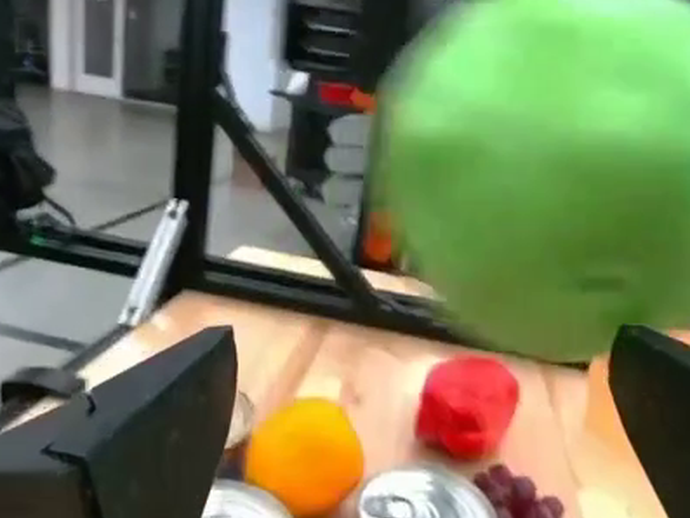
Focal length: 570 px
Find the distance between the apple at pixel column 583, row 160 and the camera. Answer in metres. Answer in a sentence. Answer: The range from the camera to the apple at pixel column 583, row 160 is 0.101 m.
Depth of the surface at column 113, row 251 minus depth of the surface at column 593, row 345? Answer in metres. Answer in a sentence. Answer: With the surface at column 593, row 345 set to zero depth, the surface at column 113, row 251 sits at 0.595 m.
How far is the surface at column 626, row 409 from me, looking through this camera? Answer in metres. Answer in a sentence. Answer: The surface at column 626, row 409 has a depth from the camera of 0.097 m.
